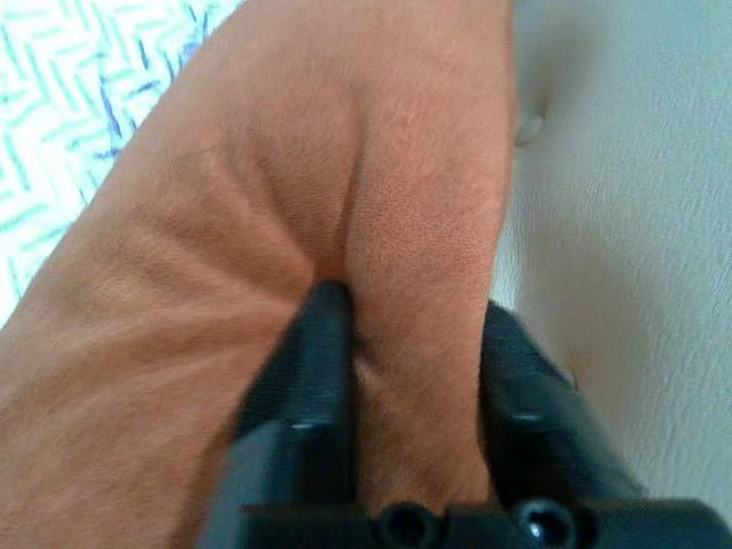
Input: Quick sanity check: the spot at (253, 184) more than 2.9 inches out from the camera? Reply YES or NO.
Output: YES.
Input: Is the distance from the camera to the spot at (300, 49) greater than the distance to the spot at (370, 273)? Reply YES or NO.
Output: YES.
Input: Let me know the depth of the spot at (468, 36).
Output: 4.2 inches.
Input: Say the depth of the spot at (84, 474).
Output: 3.1 inches.
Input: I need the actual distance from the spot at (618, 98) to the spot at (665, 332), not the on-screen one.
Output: 5.1 inches.
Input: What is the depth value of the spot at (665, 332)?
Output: 6.1 inches.
